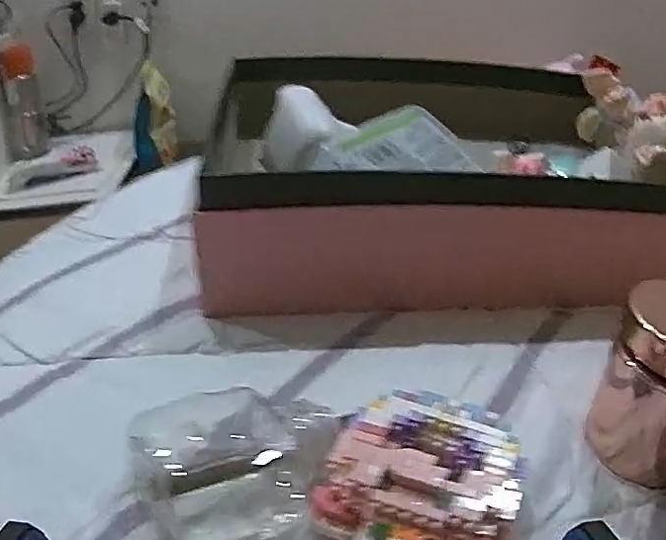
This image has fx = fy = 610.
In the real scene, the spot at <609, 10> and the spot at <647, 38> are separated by 13.6 centimeters, point to point.
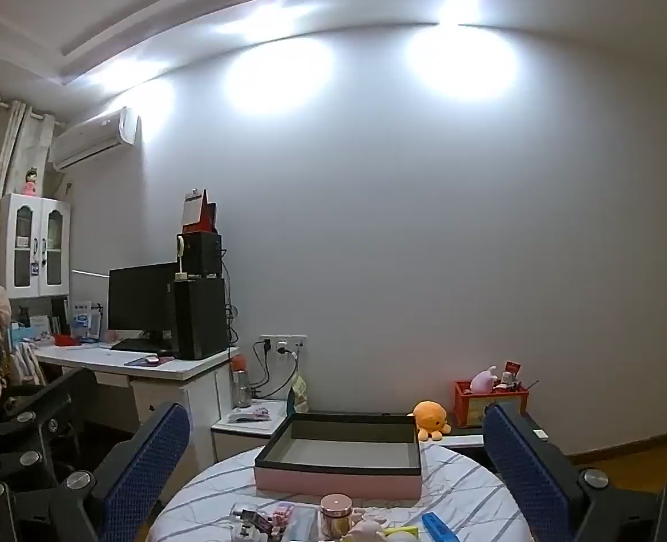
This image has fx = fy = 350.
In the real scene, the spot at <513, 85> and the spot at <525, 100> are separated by 10.7 centimeters, point to point.
